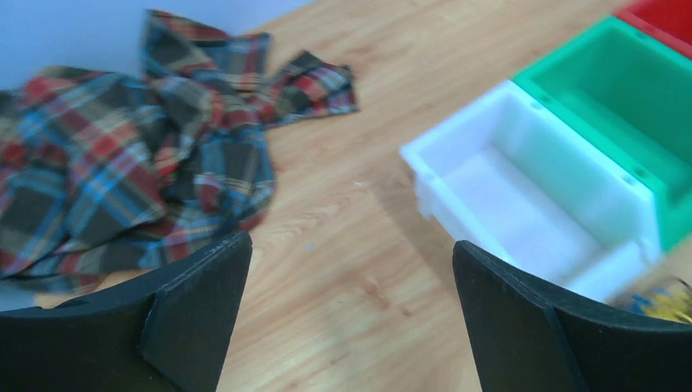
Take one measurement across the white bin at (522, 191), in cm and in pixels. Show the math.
Actual span ≈ 18.9 cm
Edges: (438, 125), (633, 279)
Span in pixels = √((633 - 438)² + (279 - 125)²) = 248 px
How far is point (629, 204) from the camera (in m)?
0.264
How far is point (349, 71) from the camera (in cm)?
42.3
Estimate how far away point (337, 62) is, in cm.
45.5
